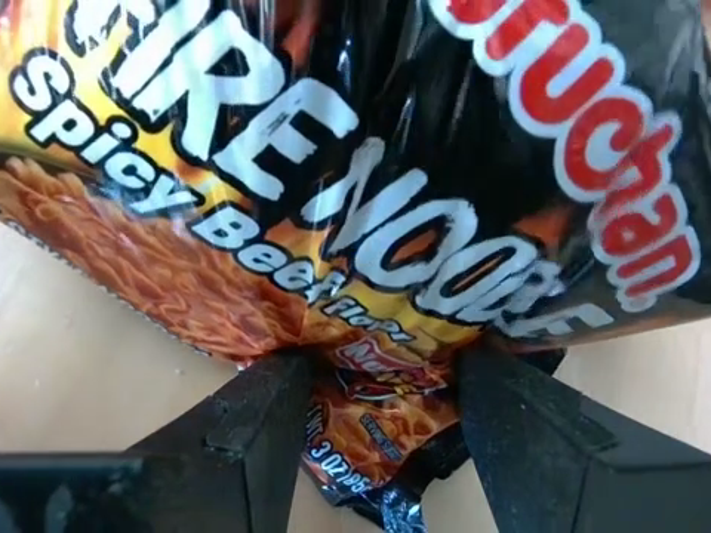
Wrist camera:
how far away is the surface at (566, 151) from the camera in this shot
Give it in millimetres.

approximately 64 millimetres

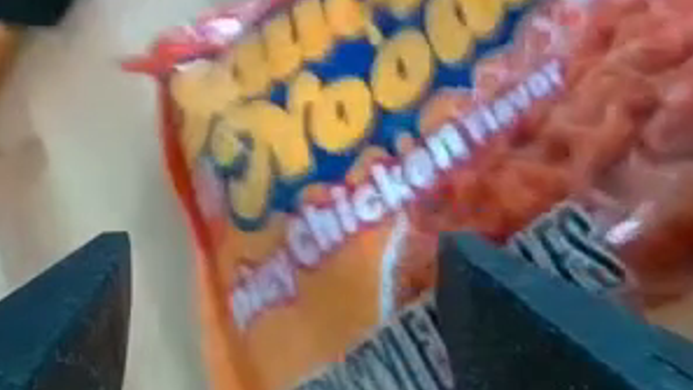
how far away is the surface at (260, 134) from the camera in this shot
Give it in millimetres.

approximately 146 millimetres

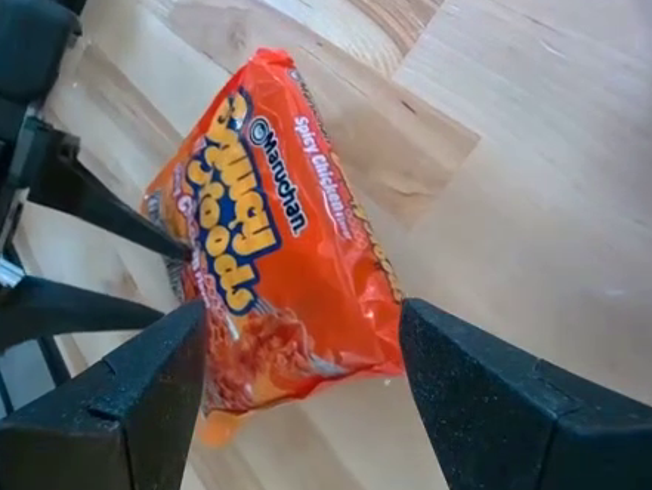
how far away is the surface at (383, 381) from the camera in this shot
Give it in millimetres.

approximately 196 millimetres

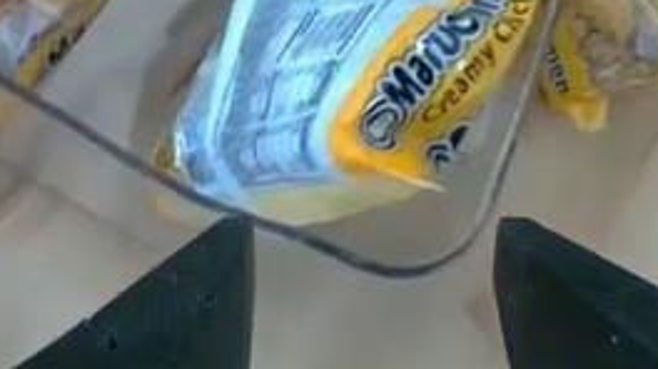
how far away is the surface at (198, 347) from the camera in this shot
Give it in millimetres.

approximately 73 millimetres

